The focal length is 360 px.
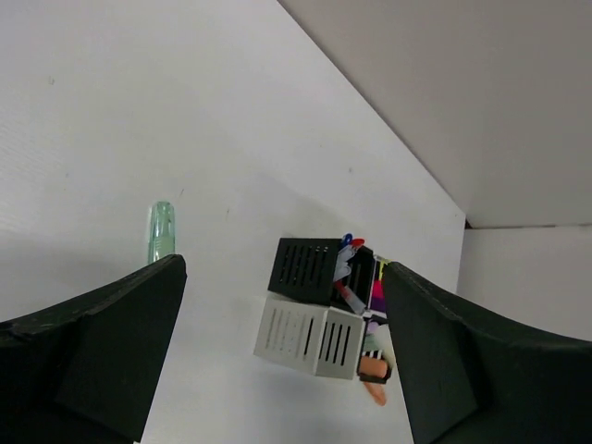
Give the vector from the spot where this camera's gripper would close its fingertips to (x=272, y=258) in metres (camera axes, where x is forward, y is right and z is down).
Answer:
(0.346, -0.026, 0.029)

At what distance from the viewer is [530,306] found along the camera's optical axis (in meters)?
0.87

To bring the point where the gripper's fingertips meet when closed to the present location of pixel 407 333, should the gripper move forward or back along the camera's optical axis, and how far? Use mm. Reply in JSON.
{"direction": "back", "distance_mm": 35}

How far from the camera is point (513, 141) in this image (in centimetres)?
66.1

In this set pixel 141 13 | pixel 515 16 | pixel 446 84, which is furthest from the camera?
pixel 446 84

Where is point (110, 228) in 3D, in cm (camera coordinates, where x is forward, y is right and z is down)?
(34.8, -17.9, 0.4)

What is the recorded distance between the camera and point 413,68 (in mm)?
569

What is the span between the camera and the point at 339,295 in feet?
1.60

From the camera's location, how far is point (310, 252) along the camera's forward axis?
1.505ft

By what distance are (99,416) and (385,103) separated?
0.68m

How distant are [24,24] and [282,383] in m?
0.48

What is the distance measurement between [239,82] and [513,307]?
849mm

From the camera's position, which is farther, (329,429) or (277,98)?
(329,429)

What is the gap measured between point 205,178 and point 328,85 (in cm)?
28.8

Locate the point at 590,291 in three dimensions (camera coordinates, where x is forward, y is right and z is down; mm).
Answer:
(806, 661, 149)

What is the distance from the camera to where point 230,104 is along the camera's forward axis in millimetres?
452

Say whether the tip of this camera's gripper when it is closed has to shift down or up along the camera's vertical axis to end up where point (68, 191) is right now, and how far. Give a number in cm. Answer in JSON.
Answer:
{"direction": "up", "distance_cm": 4.7}

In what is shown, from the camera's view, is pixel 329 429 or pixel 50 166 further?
pixel 329 429

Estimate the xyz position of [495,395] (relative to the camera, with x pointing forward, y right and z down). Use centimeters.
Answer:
(6.5, 3.6, 3.1)

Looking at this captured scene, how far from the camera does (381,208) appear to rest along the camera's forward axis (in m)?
0.70

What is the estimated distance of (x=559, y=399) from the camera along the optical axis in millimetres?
54

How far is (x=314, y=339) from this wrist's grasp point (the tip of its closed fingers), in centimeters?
28.0

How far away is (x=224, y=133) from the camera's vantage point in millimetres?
444

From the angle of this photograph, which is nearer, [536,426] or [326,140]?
[536,426]

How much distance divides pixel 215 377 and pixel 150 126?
0.29m

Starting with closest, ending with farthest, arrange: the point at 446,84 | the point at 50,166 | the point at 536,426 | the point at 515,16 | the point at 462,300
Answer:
the point at 536,426
the point at 462,300
the point at 50,166
the point at 515,16
the point at 446,84
